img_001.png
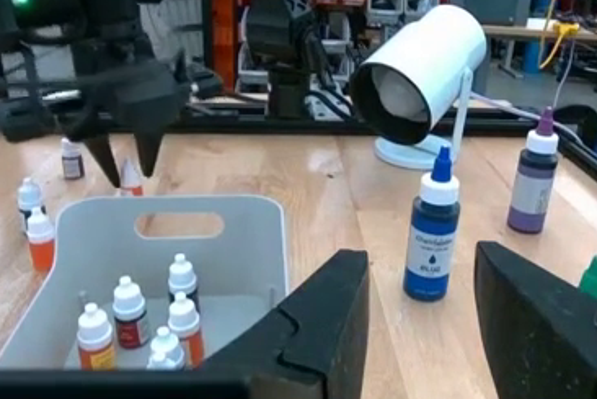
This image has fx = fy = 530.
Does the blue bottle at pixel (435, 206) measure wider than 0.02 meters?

Yes

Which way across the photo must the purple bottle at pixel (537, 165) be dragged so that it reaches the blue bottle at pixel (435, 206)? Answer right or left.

Left

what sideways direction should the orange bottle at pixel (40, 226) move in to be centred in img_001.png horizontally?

Right

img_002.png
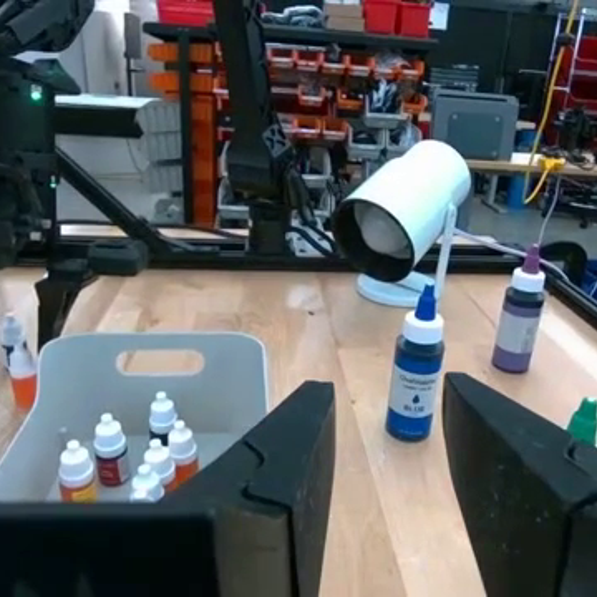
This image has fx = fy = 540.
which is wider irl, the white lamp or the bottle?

The white lamp

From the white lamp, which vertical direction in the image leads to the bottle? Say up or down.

Down

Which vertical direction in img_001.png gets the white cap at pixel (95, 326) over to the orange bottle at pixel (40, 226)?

Up

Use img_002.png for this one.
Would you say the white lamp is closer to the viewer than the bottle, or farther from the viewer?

Farther

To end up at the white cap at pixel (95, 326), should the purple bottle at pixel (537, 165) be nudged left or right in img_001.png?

Left

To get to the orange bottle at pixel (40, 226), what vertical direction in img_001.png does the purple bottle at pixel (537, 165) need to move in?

Down

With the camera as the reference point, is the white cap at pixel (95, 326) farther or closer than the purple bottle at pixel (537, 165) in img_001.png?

Closer

